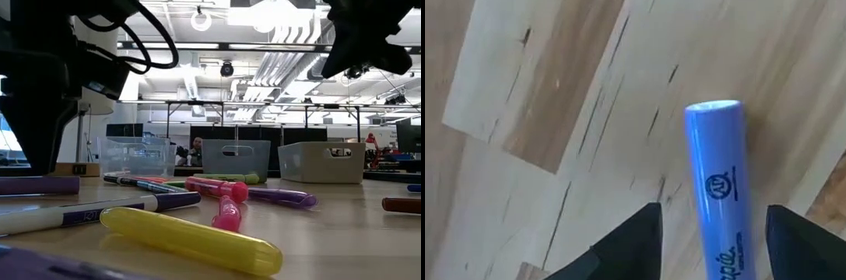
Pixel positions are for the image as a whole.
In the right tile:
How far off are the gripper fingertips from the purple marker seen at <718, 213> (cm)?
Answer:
0.5 cm
